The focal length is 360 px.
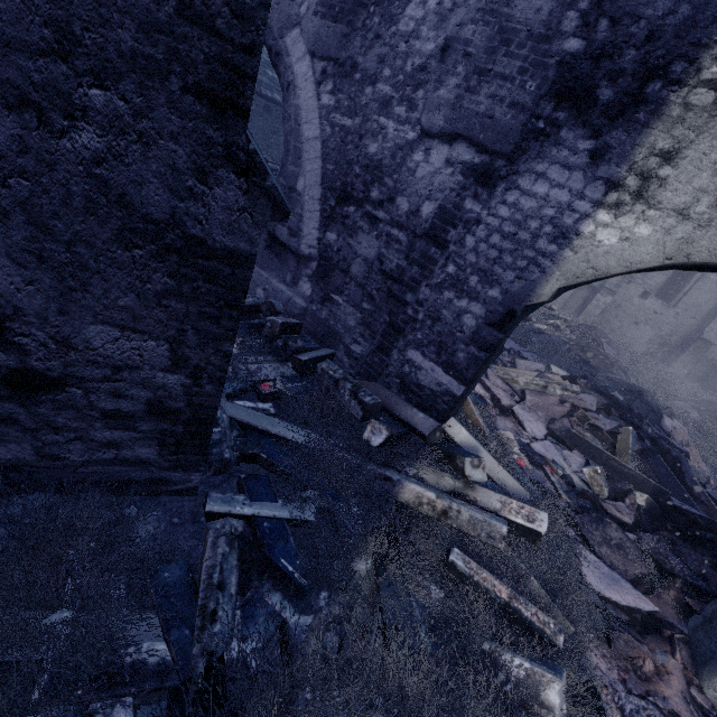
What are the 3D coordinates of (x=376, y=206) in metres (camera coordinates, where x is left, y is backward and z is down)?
(-0.20, -3.82, -1.62)

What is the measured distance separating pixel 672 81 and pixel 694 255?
1.17 meters

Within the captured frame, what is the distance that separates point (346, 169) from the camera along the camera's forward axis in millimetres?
3840

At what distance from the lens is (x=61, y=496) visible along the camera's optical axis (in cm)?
206

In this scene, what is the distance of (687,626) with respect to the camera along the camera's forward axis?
11.1ft

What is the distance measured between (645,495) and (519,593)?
3254mm

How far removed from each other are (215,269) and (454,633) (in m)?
2.79

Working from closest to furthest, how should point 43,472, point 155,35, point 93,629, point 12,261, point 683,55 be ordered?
point 155,35 → point 12,261 → point 93,629 → point 43,472 → point 683,55

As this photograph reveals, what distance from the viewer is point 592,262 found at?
2824mm

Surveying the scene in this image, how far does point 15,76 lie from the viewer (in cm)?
117

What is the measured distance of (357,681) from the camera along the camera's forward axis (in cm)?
198

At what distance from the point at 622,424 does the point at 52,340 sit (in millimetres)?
7333

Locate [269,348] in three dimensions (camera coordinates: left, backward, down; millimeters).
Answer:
(1089, -4383, -116)

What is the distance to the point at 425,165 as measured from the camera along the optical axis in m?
3.41

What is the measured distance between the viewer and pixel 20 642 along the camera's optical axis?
156 centimetres

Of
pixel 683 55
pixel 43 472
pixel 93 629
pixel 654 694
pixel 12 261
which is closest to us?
pixel 12 261

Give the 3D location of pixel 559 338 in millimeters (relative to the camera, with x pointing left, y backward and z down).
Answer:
(-5754, -10258, -561)

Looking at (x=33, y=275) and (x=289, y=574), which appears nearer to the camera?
(x=33, y=275)

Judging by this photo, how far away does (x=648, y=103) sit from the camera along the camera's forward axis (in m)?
2.48

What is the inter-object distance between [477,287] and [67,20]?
3022 mm

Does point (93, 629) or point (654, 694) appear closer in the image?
point (93, 629)

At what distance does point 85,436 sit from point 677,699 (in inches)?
179

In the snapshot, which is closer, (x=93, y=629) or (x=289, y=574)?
(x=93, y=629)
